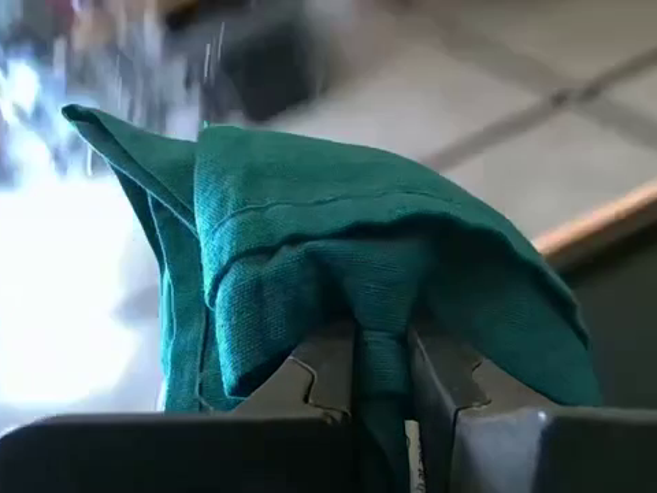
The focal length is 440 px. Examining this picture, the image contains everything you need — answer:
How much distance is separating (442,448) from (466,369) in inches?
0.51

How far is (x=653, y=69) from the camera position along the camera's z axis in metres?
2.08

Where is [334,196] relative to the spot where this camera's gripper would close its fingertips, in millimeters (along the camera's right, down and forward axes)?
(-10, -33, 0)

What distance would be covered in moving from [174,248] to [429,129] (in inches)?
93.39

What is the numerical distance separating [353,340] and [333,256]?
0.02 m

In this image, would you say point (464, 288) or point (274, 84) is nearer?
point (464, 288)

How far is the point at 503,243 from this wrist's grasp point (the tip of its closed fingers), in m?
0.04

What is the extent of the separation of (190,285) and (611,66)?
269.9 cm

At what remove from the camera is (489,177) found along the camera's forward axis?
1.92m

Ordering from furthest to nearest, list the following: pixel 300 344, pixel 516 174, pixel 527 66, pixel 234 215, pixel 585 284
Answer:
pixel 527 66, pixel 516 174, pixel 585 284, pixel 234 215, pixel 300 344

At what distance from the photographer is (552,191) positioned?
1.73 meters

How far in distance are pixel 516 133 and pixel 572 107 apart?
298mm

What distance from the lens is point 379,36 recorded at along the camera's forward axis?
3465 mm

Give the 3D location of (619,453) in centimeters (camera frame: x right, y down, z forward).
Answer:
(2.4, 1.7, 3.5)

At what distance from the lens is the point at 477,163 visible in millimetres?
2020

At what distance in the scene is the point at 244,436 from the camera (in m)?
0.03

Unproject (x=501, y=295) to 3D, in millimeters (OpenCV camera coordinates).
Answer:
(44, 12, 113)

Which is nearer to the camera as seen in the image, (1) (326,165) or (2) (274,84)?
(1) (326,165)

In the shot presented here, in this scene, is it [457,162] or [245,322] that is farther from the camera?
[457,162]

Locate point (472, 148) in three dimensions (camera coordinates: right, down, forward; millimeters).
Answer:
(691, -466, 2110)

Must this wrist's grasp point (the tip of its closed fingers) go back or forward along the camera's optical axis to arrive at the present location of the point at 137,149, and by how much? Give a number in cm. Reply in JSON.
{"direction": "forward", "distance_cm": 3.1}

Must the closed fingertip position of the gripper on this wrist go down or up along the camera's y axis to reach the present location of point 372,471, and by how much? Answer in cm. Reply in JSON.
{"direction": "down", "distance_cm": 2.1}

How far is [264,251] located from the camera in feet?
0.32

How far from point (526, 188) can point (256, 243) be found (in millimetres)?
1897

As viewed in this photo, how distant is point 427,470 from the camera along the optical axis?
77 mm

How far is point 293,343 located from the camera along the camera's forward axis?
0.294 feet

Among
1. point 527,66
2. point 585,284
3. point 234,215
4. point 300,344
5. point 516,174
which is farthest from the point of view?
point 527,66
